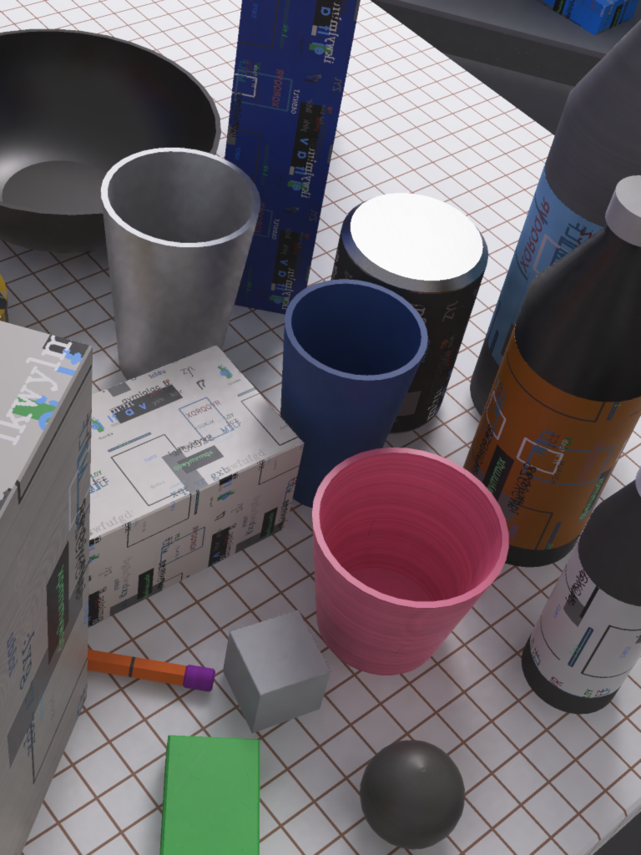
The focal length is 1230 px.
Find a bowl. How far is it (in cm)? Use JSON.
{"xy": [84, 129], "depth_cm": 78.0}
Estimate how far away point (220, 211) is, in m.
0.628
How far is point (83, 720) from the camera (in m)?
0.524
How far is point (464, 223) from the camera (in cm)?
61.4
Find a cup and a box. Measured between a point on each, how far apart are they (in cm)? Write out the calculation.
Cup: at (169, 277), depth ≈ 58.1 cm
Box: at (182, 477), depth ≈ 53.5 cm
Difference in the image plane ≈ 9.3 cm
Depth difference = 58.1 - 53.5 = 4.6 cm
Distance = √(difference in the image plane² + depth difference²) = √(9.3² + 4.6²) = 10.4 cm
